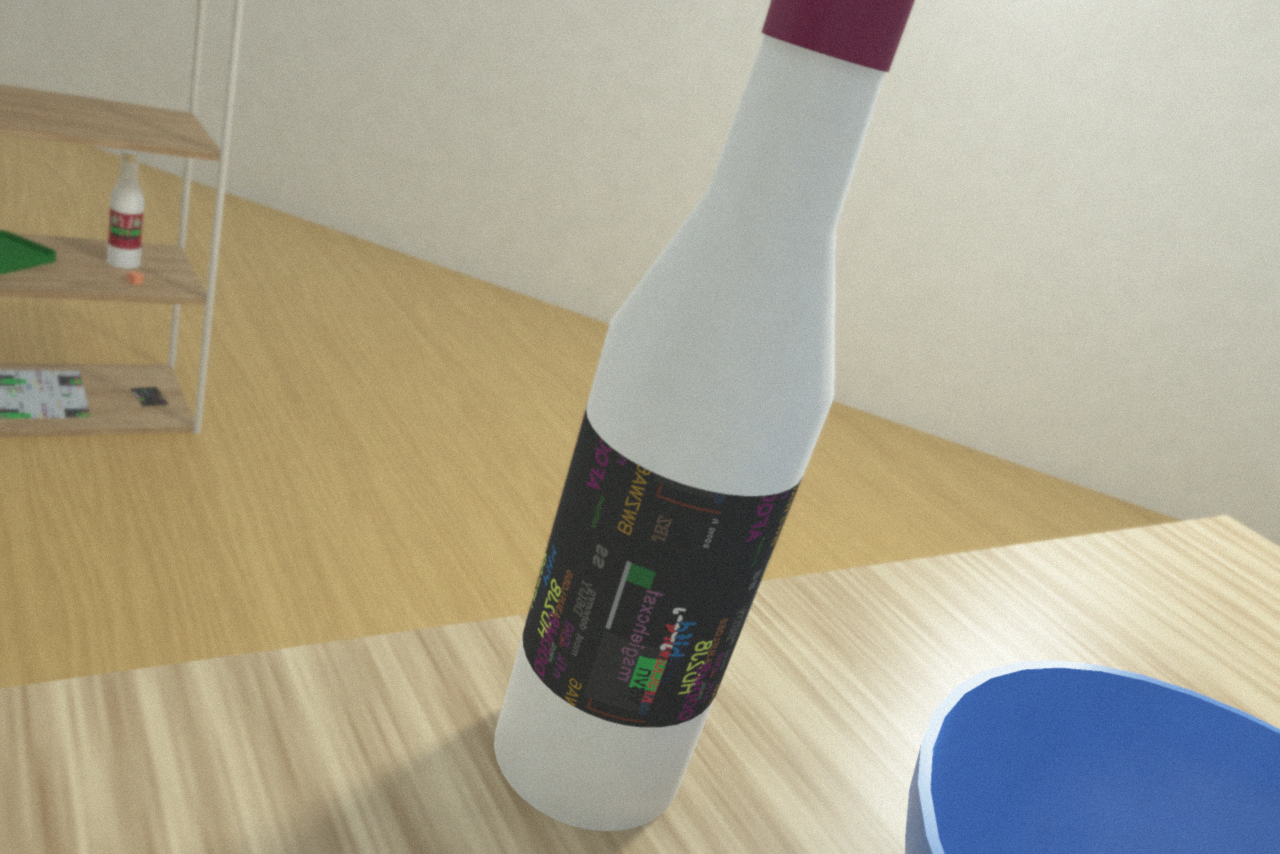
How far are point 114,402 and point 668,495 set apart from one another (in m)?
2.18

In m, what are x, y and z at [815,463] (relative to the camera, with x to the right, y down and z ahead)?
(0.507, 0.105, 2.869)

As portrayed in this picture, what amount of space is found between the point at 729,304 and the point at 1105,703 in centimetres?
18.5

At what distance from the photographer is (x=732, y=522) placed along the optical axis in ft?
0.80

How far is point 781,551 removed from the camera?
2357 mm

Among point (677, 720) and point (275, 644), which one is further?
point (275, 644)

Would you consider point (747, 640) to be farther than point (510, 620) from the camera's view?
Yes

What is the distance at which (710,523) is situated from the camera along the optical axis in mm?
241

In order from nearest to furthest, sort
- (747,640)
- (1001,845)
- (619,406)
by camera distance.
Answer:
(619,406), (1001,845), (747,640)

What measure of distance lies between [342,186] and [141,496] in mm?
1870

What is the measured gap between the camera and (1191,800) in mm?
307

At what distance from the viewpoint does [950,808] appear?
0.28 metres

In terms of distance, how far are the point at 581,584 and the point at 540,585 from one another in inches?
0.89

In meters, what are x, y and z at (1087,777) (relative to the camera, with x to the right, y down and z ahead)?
(0.139, 0.109, 0.308)

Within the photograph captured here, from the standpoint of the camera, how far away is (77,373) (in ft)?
7.12

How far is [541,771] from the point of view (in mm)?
281

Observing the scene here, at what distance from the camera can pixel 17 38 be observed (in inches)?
138.59
